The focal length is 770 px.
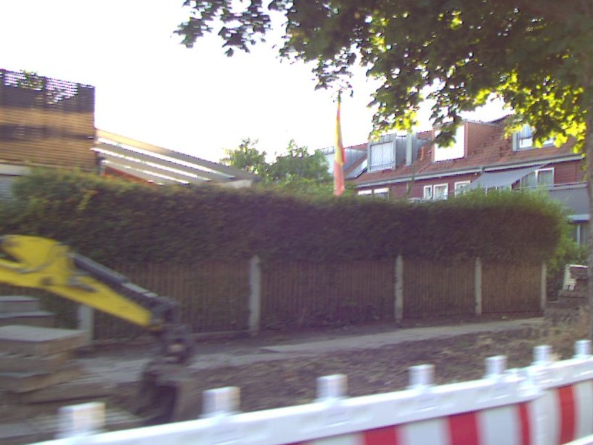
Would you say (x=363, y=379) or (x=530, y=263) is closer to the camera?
(x=363, y=379)

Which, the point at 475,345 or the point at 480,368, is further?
the point at 475,345

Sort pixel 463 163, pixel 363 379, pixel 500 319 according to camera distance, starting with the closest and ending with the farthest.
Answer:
pixel 363 379 → pixel 500 319 → pixel 463 163

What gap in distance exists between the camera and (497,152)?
3723 centimetres

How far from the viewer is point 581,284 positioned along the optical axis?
1057 cm

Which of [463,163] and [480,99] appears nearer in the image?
[480,99]

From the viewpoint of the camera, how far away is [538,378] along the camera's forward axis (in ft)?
24.6

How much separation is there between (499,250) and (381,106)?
406 centimetres

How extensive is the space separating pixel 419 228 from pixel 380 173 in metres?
30.3

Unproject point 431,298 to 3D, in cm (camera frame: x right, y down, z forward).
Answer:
(250, 134, 1406)

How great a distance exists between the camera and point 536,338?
9062 mm

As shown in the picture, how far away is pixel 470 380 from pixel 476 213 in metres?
7.97

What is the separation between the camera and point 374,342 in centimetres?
977

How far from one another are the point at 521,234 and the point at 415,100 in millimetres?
3462

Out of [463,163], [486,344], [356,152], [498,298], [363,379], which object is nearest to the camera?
[363,379]

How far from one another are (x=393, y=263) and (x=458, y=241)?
1832 mm

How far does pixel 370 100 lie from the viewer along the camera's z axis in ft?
51.5

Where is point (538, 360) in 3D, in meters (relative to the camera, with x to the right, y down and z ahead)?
(2.60, 1.42, 8.13)

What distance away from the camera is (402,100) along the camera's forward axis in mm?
15630

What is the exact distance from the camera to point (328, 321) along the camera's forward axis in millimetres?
12307

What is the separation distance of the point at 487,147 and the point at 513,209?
937 inches

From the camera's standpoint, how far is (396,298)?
1343 centimetres

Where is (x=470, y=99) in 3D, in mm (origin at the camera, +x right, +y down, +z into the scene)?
(3208, -2166, 14129)
